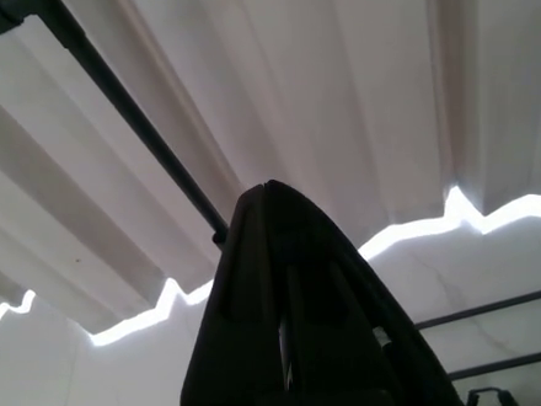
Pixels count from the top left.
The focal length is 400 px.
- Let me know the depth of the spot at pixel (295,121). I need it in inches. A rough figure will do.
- 37 in
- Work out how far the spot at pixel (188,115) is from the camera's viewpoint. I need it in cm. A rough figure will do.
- 91 cm
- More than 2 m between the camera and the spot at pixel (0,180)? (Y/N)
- N
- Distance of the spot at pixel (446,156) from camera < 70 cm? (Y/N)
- N
